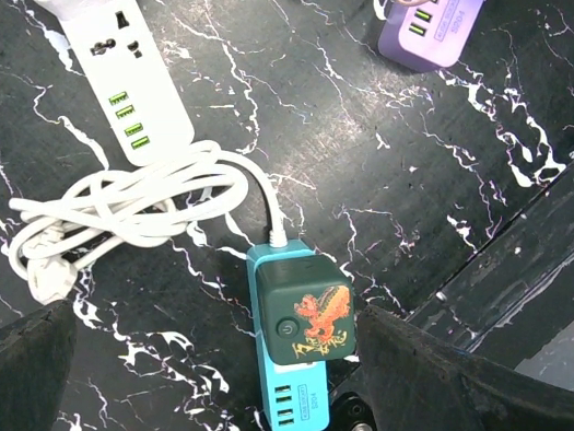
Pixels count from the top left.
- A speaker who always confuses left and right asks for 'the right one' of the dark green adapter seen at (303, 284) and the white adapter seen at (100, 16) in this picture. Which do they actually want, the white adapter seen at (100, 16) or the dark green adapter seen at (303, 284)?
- the white adapter
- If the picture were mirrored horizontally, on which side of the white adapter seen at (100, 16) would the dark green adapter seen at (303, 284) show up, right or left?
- left
